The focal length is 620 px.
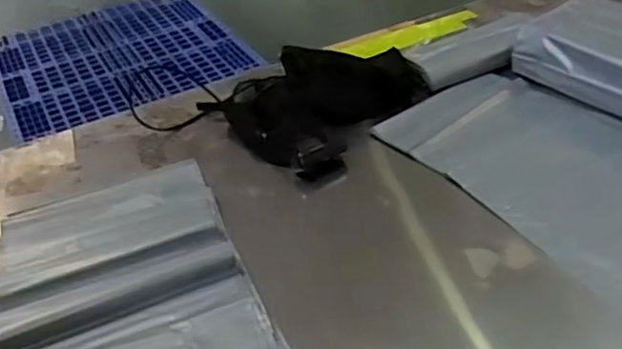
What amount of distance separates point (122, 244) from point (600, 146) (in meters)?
0.811

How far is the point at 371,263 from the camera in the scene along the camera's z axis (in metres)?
1.002

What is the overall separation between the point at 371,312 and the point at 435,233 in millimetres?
168

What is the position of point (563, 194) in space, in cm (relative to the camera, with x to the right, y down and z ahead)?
(43.1, 3.3, 106.3)

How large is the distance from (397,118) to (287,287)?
0.415 meters

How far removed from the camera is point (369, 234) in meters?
1.042

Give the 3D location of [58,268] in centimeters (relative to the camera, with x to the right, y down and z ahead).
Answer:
(-38.5, 14.3, 95.0)

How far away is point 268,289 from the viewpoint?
0.975 m

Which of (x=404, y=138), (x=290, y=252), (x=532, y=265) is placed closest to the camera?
(x=532, y=265)

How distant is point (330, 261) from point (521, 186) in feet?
1.186

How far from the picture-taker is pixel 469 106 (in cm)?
121.5

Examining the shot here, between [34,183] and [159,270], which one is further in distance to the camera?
[34,183]

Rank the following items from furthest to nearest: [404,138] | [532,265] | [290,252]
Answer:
[404,138] > [290,252] > [532,265]

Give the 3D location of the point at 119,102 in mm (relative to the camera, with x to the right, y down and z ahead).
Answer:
(-860, -324, 2799)

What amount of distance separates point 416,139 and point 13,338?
72.9cm

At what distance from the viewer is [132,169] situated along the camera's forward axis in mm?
1185

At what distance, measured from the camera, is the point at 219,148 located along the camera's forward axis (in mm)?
1217

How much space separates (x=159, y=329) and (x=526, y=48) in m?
0.889

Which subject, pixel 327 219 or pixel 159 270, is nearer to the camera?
pixel 159 270

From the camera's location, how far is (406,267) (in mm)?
985

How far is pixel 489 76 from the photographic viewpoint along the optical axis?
4.301ft

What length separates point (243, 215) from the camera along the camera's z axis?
108.2cm

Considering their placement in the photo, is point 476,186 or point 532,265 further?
point 476,186
